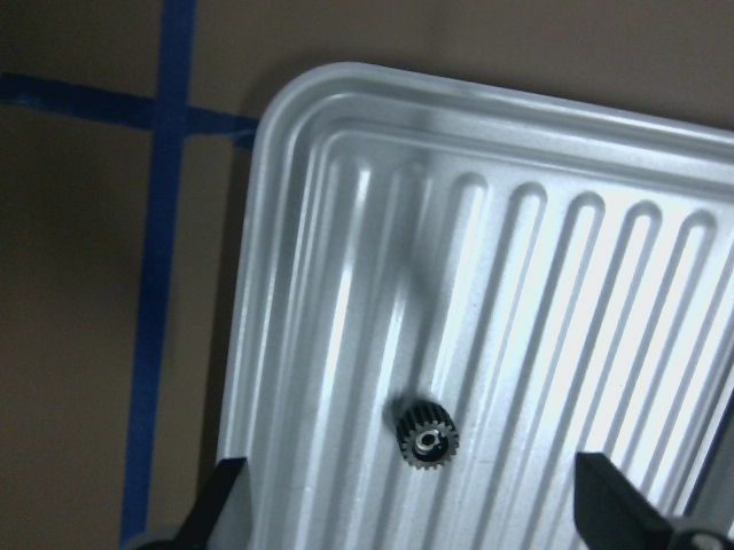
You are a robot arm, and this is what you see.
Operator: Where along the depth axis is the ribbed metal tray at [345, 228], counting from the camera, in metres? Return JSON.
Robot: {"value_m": 0.176}
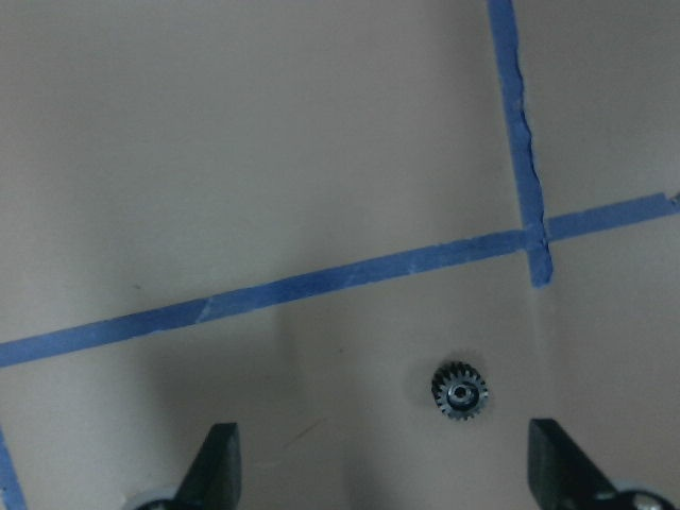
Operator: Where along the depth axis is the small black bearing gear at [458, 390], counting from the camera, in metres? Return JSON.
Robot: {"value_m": 0.207}
